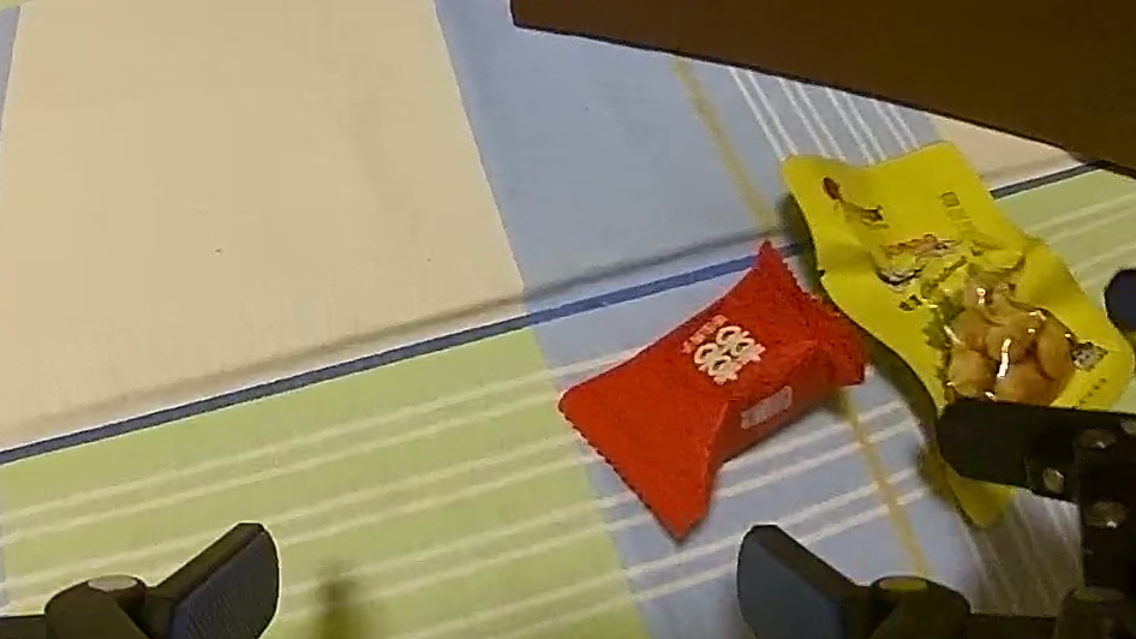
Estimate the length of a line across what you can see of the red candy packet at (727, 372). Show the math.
Real span: about 6.3 cm
Edges: (616, 472), (813, 296)
Apparent span = sqrt((813 - 616)^2 + (472 - 296)^2) = 264 px
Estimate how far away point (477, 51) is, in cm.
26.8
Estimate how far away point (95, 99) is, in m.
0.256
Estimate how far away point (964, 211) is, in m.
0.243
